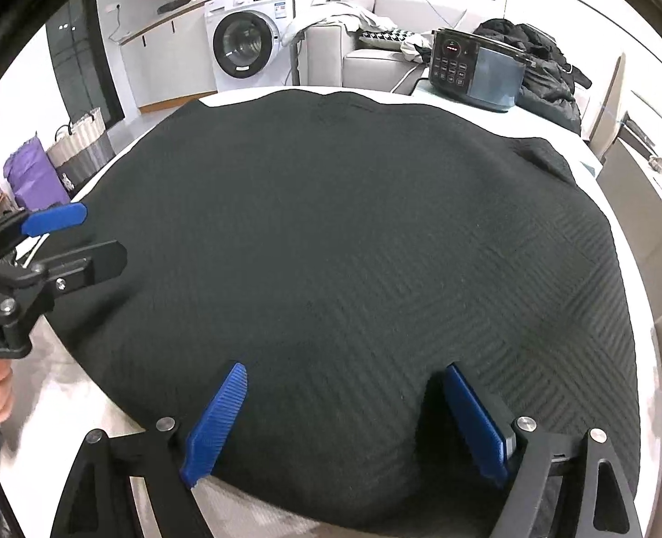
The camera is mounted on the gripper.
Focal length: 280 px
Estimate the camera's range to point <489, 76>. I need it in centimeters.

54.4 centimeters.

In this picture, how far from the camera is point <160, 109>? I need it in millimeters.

Approximately 2072 millimeters.

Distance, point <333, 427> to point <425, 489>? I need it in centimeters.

roughly 5.0 centimeters

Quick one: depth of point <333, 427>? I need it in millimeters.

Roughly 106 millimeters.

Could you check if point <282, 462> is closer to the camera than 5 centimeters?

No

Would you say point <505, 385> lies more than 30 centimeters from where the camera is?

No

